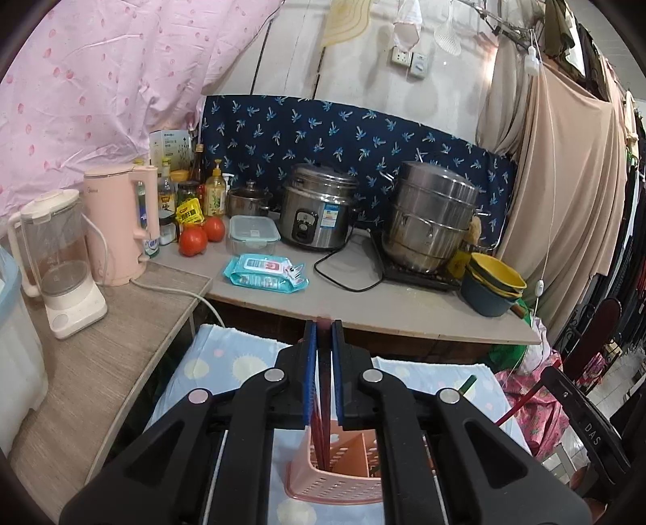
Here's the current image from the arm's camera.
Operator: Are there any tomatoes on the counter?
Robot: Yes, there are.
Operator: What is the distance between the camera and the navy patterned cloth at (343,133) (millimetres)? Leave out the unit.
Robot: 886
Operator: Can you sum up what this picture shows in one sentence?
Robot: It shows a cluttered home kitchen corner with appliances, pots, bottles and tomatoes on the counters, hanging fabrics around it, and black gripper arms in the foreground.
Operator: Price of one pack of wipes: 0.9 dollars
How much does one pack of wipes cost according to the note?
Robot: 0.9 dollars
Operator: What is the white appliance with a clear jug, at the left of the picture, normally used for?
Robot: It is normally used for blending or grinding food and drinks.
